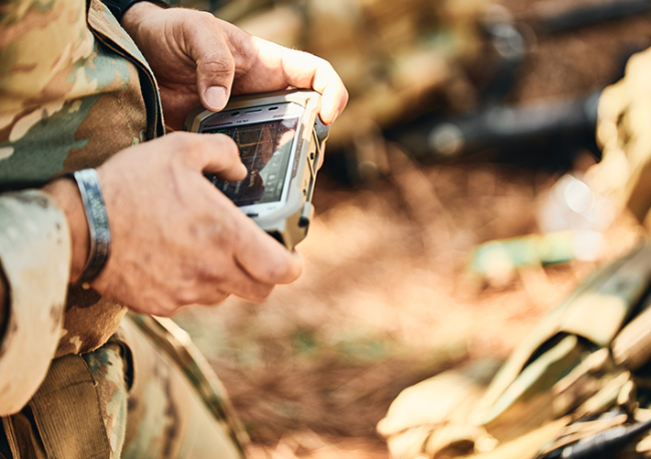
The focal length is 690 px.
> What's the distance from my viewpoint to the black beaded wristband at [93, 223]?
A) 23.4 inches
B) 45.9 inches
C) 32.8 inches
D) 16.7 inches
D
> What's the distance from my viewpoint to the rugged handheld device at [271, 157]?
A) 22.5 inches
B) 46.8 inches
C) 32.4 inches
A
> What's the distance from my viewpoint to the spot at pixel [87, 130]?
A) 187.7 inches
B) 18.9 inches
C) 87.3 inches
D) 40.6 inches
B
> What's the distance from my viewpoint to the spot at pixel [111, 134]?
A) 19.6 inches
B) 9.2 inches
A
> What's the distance from my viewpoint to the spot at pixel [151, 262]?
A) 8.6 inches
B) 17.3 inches
C) 34.5 inches
B
> What's the distance from my viewpoint to the spot at pixel [213, 205]?
A) 17.7 inches
B) 53.0 inches
C) 30.6 inches
A
> Work out how far the rugged handheld device at [271, 157] is from the black beaded wristband at [93, 223].
A) 7.3 inches
B) 4.0 inches
C) 13.3 inches
A
